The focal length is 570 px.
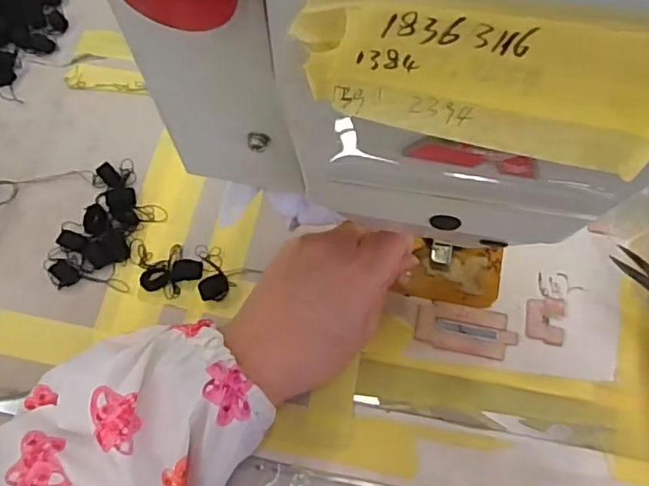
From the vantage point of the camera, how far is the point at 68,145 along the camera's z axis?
1.212 ft

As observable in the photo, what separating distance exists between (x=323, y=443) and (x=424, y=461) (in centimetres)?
5.4

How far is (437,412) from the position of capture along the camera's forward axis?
0.306 metres

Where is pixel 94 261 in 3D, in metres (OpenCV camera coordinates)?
(-0.137, 0.011, 0.338)

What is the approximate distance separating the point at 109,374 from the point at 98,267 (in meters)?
0.105

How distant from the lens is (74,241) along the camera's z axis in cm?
34.2

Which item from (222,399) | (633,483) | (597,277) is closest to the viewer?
(222,399)

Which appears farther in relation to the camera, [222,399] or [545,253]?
[545,253]

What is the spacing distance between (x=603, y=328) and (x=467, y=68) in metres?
0.252

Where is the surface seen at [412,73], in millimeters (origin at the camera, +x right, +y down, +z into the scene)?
(20, -38, 128)

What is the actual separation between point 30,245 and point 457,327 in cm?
25.8

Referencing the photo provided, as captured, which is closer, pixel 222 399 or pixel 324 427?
pixel 222 399

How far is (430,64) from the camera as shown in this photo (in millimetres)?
125

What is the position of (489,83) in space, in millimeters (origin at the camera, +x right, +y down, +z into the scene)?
(37, -35, 126)

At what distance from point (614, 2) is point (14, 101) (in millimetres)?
392

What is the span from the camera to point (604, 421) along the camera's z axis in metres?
0.304

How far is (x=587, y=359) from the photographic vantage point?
1.040 feet

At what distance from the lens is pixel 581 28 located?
0.361ft

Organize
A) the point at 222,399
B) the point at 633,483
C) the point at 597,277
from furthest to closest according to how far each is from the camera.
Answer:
the point at 597,277, the point at 633,483, the point at 222,399

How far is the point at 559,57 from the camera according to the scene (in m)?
0.116

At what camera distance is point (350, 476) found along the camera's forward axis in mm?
299
